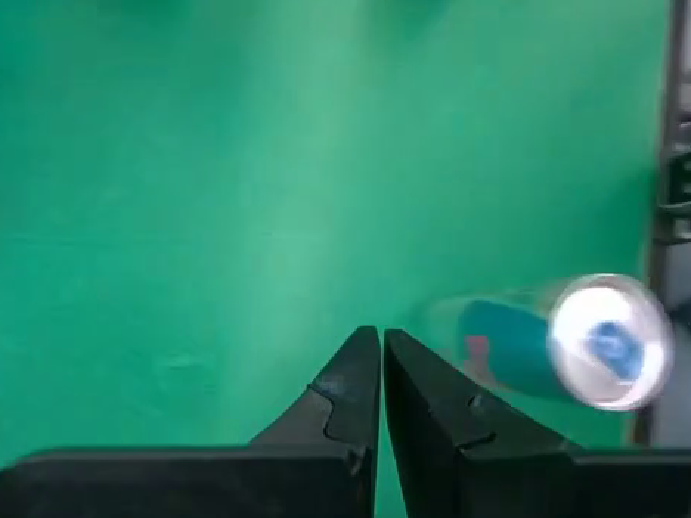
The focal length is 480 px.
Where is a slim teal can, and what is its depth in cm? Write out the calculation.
Location: (567, 341)
Endpoints: (547, 287), (547, 397)
Size in the image = 397 - 287 = 110 px
True size ≈ 4.4 cm
Distance from the camera = focal length * true size / size in the image = 480 * 4.4 / 110 = 19.2 cm
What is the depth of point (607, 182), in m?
0.36
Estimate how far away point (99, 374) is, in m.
0.25
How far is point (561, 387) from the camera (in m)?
0.18
